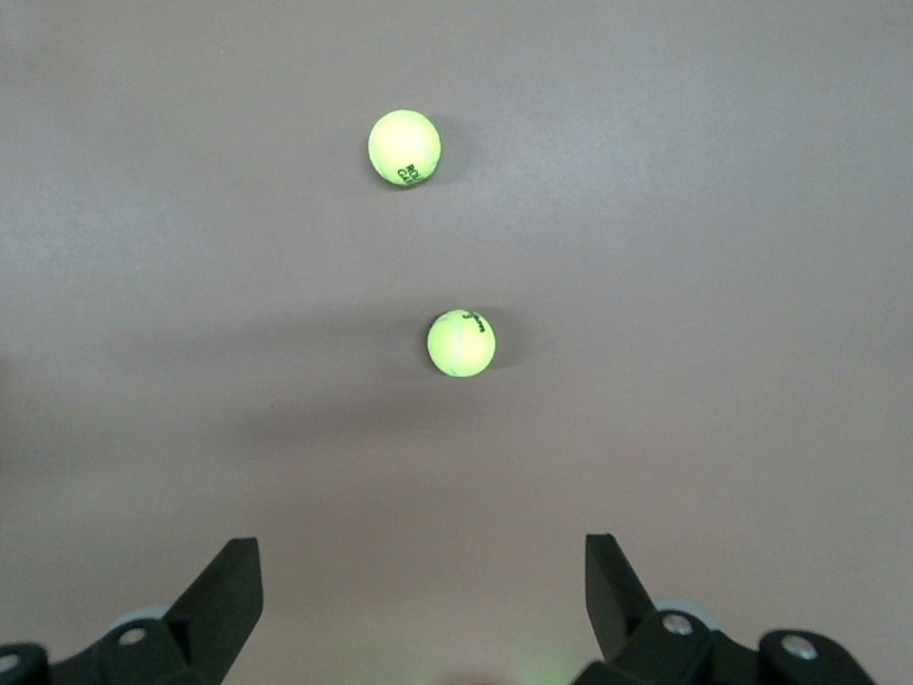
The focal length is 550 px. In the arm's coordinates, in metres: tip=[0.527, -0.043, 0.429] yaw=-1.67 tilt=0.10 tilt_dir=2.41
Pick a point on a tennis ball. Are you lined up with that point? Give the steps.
Tennis ball: at (461, 336)
Where the gripper would land: (466, 331)
Gap right in the picture ≈ -0.005 m
Gap up in the picture ≈ -0.003 m
Picture right, in the arm's axes = (cos(yaw), sin(yaw)) = (cos(-1.67), sin(-1.67)) = (-0.099, -0.995)
Picture up, in the arm's axes = (-sin(yaw), cos(yaw)) = (0.995, -0.099)
Move = gap right × picture right + gap up × picture up = -0.005 × (-0.099, -0.995) + (-0.003) × (0.995, -0.099) = (-0.002, 0.005) m
Target = tip + move = (0.527, -0.043) + (-0.002, 0.005) = (0.525, -0.038) m
Length of the move = √((-0.002)² + 0.005²) = 0.005 m
Lined up (within 0.02 m)? 0.005 < 0.02, so yes
